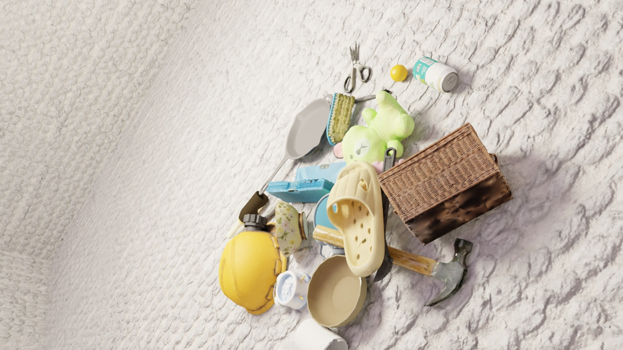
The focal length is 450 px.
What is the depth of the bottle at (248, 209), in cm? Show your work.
Opposite edges: (264, 193), (228, 238)
True size across the view ≈ 17.3 cm
Size in the image = √((264 - 228)² + (238 - 193)²) = 58 px
Distance = focal length · true size / size in the image = 450 · 17.3 / 58 = 134.2 cm
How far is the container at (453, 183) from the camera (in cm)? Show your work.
Opposite edges: (397, 215), (495, 156)
True size across the view ≈ 20.0 cm
Size in the image = √((495 - 397)² + (215 - 156)²) = 114 px
Distance = focal length · true size / size in the image = 450 · 20.0 / 114 = 78.9 cm
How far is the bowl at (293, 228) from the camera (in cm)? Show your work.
Opposite edges: (285, 202), (285, 257)
True size across the view ≈ 13.9 cm
Size in the image = 257 - 202 = 55 px
Distance = focal length · true size / size in the image = 450 · 13.9 / 55 = 113.7 cm
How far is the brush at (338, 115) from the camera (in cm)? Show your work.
Opposite edges: (344, 94), (333, 145)
True size across the view ≈ 13.6 cm
Size in the image = √((344 - 333)² + (145 - 94)²) = 52 px
Distance = focal length · true size / size in the image = 450 · 13.6 / 52 = 117.7 cm
